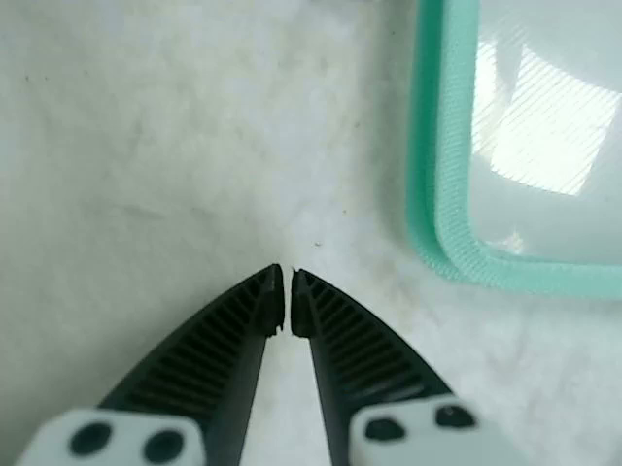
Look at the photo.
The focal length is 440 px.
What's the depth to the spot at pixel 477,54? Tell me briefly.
Roughly 6.4 inches from the viewpoint.

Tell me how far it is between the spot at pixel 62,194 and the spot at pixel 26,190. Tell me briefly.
Close to 0.4 inches.

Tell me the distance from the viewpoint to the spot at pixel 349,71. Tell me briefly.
It's 6.3 inches away.

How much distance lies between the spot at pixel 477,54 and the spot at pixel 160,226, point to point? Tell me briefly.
roughly 5.1 inches

